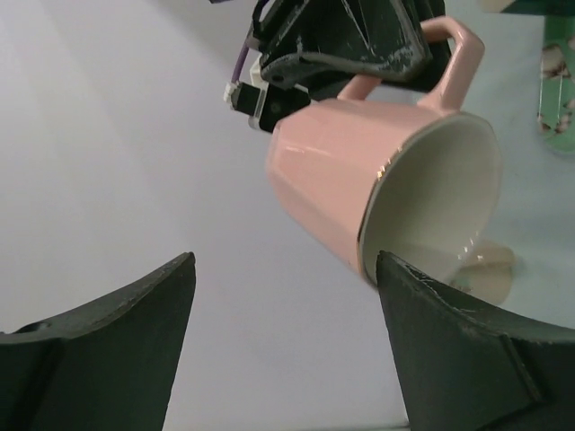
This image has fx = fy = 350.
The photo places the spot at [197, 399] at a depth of 26.9 inches.
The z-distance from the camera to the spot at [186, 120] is 24.1 inches.
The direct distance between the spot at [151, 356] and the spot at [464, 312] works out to 3.3 inches.
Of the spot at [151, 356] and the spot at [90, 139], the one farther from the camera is the spot at [90, 139].
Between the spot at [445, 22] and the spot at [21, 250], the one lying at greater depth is the spot at [21, 250].
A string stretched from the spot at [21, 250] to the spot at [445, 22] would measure 25.5 inches.
